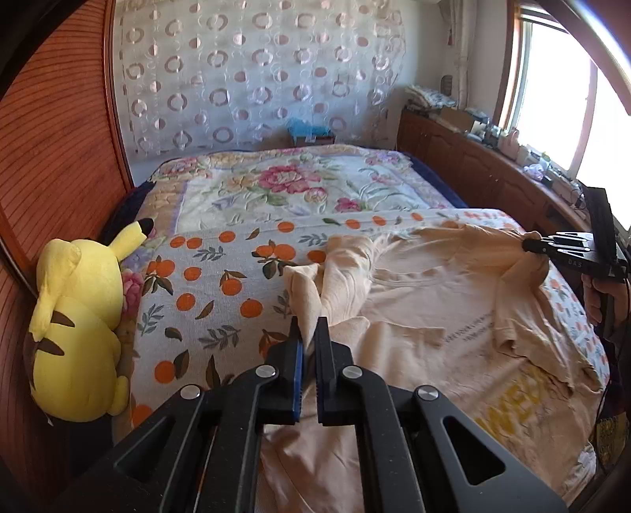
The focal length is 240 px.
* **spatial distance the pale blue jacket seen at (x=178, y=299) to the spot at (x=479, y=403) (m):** no pale blue jacket in view
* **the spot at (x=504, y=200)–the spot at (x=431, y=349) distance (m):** 1.461
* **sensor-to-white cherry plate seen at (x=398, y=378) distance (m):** no white cherry plate in view
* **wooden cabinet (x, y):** (x=493, y=174)
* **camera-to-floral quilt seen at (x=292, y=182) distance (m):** 0.931
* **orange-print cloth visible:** 1
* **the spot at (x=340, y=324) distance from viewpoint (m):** 0.183
